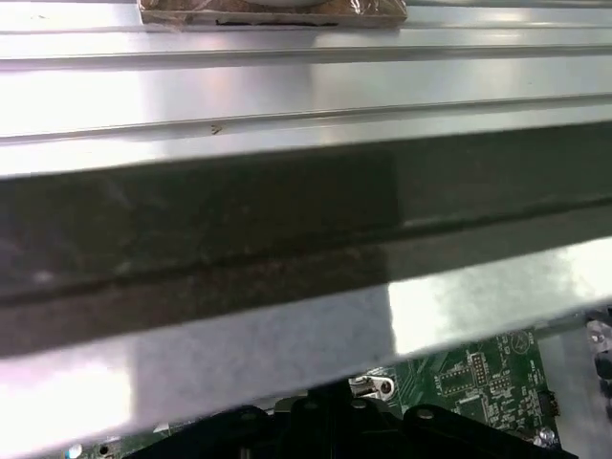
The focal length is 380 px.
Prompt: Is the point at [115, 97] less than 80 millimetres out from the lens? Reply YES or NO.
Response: NO

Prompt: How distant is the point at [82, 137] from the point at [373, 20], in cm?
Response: It comes to 18.2 centimetres.

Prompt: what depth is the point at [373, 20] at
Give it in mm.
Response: It's roughly 234 millimetres from the lens.

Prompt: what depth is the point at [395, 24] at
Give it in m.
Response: 0.241 metres.

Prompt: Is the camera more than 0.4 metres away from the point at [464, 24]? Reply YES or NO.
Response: NO

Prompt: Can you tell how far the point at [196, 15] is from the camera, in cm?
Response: Roughly 20.7 centimetres from the viewpoint.

